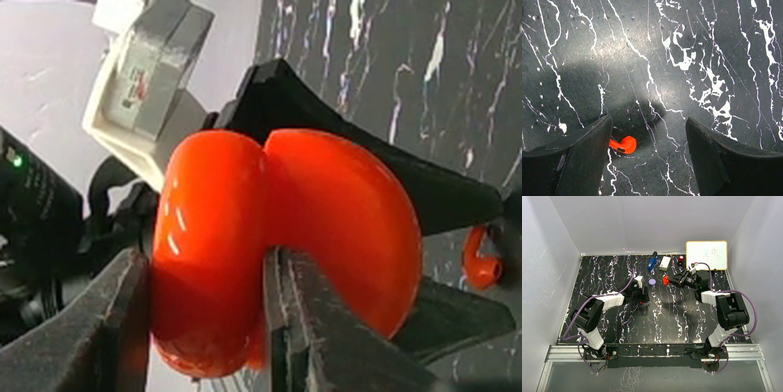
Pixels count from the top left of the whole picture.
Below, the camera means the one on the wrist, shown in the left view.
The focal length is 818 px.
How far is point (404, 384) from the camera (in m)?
0.083
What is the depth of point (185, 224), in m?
0.138
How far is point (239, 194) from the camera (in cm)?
14.0
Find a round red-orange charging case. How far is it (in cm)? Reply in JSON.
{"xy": [294, 224], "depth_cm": 14.8}
